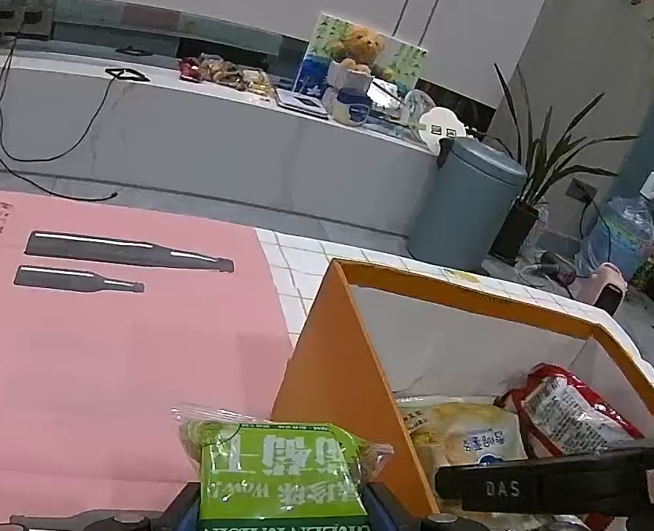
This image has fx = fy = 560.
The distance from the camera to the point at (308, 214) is 1669 millimeters.
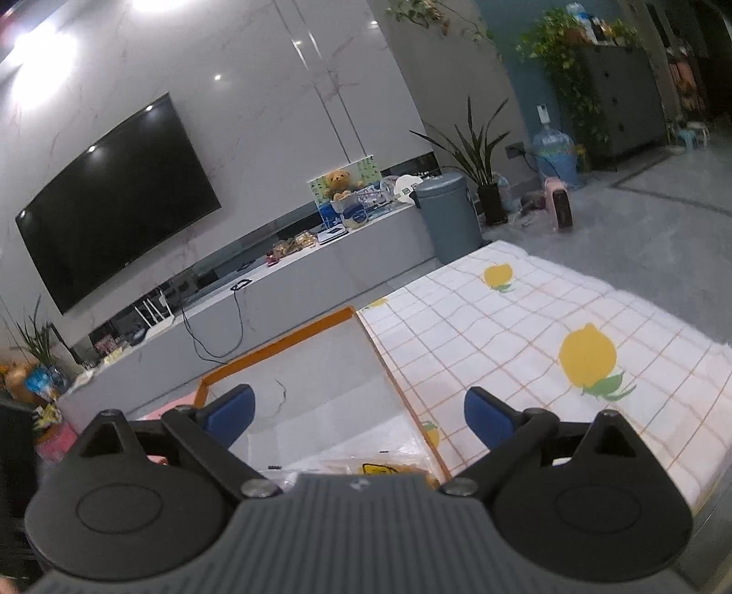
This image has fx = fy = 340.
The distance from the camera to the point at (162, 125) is 1292 millimeters.
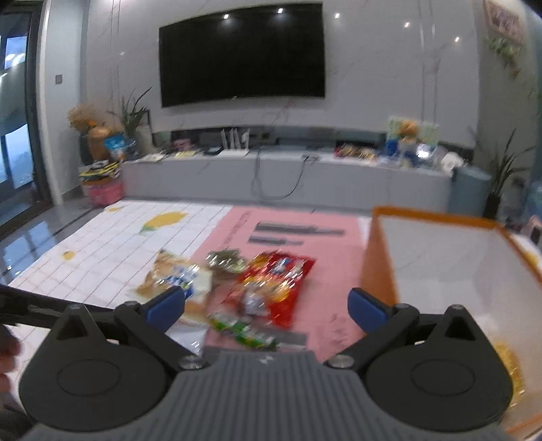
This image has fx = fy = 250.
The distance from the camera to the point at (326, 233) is 476 millimeters.
